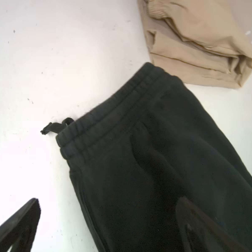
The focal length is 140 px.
What's the lateral misalignment of the short black drawstring at (51, 128) relative to the jaws? For the fingers to line up with the short black drawstring at (51, 128), the hand should shift 75 millimeters left.
